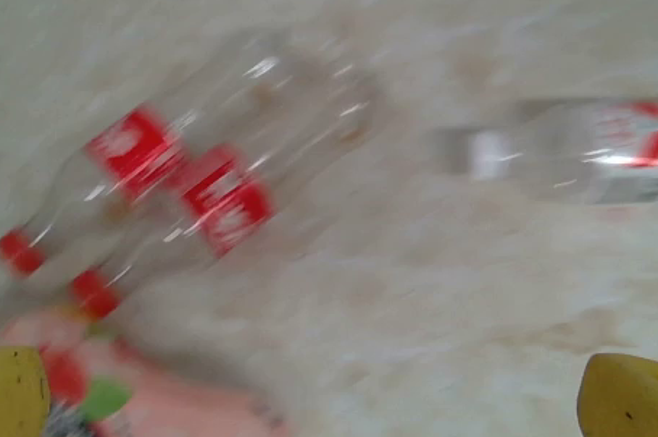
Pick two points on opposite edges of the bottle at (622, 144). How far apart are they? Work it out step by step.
True span ≈ 6.7 cm
Endpoints: (622, 99), (622, 203)
Span in pixels = 203 - 99 = 104 px
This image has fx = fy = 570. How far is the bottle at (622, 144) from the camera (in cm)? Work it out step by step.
Depth = focal length * true span / span in pixels = 570 * 6.7 / 104 = 36.7 cm
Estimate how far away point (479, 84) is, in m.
0.451
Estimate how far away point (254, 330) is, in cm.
36.3
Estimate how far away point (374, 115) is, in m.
0.442
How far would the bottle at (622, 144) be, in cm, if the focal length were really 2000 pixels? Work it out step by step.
Depth = focal length * true span / span in pixels = 2000 * 6.7 / 104 = 128.8 cm
